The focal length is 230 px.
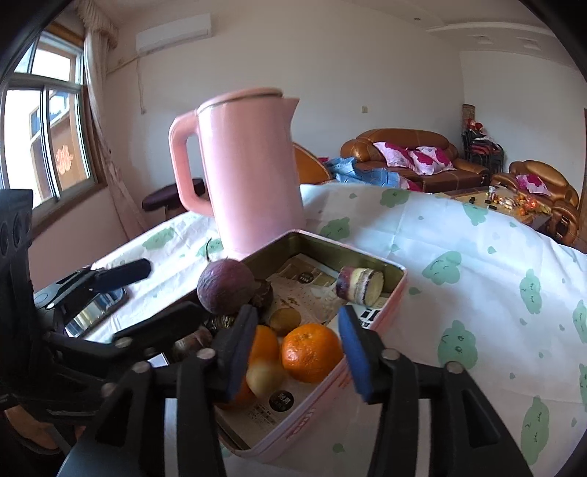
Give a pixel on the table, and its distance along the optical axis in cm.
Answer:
(477, 293), 19.8 cm

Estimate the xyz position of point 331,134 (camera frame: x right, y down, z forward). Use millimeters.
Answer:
(413, -1380, 2348)

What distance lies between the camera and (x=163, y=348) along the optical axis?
9.0 cm

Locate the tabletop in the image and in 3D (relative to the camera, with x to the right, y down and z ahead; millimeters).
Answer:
(477,264), at (239, 16, 227)

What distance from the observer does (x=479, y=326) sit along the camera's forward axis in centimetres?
16.5

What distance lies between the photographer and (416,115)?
250.3 cm

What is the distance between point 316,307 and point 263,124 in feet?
0.716

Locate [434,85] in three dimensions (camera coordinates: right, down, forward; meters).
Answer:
(2.223, -2.689, 2.330)

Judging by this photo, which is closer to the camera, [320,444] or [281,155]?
[320,444]

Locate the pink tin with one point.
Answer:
(392, 291)

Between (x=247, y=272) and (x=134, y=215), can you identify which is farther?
(x=134, y=215)

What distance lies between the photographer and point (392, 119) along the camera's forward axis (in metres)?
2.448

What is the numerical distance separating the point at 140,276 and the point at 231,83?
2.409 meters

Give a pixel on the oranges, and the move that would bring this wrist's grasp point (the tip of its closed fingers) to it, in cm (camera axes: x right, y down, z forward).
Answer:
(312, 352), offset (1.0, 3.1, 1.3)

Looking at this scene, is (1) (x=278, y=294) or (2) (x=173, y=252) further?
(2) (x=173, y=252)

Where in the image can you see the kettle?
[253,176]

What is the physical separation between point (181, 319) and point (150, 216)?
7.782ft

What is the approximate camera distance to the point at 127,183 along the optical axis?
178.1 cm

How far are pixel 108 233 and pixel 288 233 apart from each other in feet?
7.343

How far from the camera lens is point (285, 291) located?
0.814 ft

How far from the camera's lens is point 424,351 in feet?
0.530

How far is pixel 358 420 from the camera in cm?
12.4
